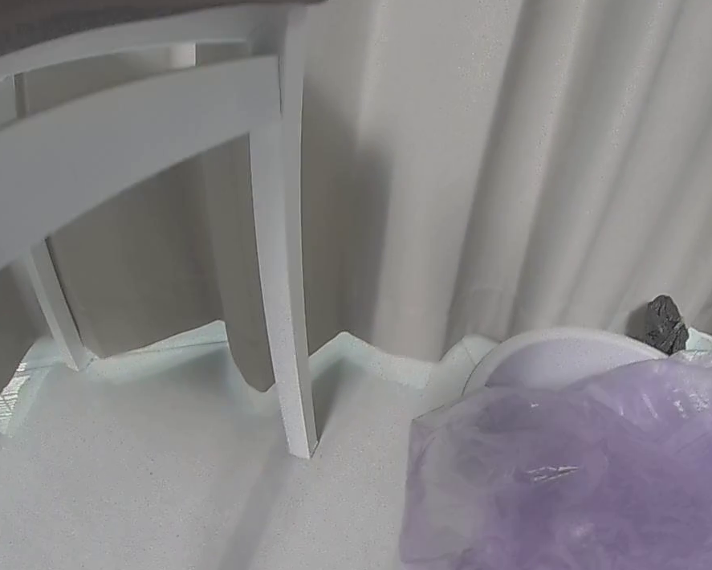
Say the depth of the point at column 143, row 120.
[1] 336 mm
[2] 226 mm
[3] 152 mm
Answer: 3
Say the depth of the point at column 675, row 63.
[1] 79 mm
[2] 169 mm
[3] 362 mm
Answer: 3
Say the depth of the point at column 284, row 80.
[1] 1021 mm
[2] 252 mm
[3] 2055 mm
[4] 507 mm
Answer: 2
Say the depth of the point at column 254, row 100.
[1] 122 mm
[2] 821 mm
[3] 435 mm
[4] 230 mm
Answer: 4
